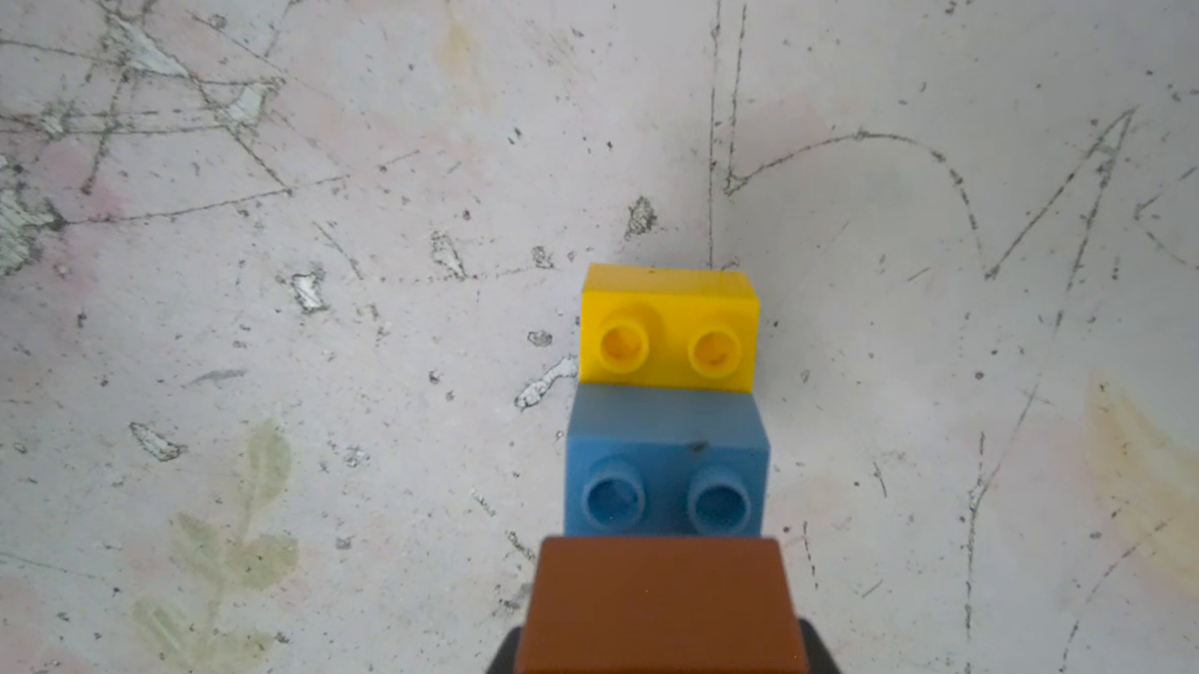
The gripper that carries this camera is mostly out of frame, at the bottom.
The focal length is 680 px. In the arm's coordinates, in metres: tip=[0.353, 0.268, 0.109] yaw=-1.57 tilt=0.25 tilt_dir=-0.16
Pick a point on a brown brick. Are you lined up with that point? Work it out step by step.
Brown brick: pixel (658, 609)
Going straight down, the gripper lands at: (652, 667)
Offset right in the image ≈ 0.000 m
Offset up in the image ≈ 0.018 m
Image right, in the arm's axes = (cos(yaw), sin(yaw)) = (cos(-1.57), sin(-1.57)) = (0.001, -1.000)
Image up, in the arm's axes = (-sin(yaw), cos(yaw)) = (1.000, 0.001)
Move = offset right × image right + offset up × image up = 0.000 × (0.001, -1.000) + 0.018 × (1.000, 0.001) = (0.018, 0.000) m
Target = tip + move = (0.353, 0.268) + (0.018, 0.000) = (0.371, 0.268) m
Distance to move = √(0.018² + 0.000²) = 0.018 m
Lined up (within 0.02 m)? 0.018 < 0.02, so yes
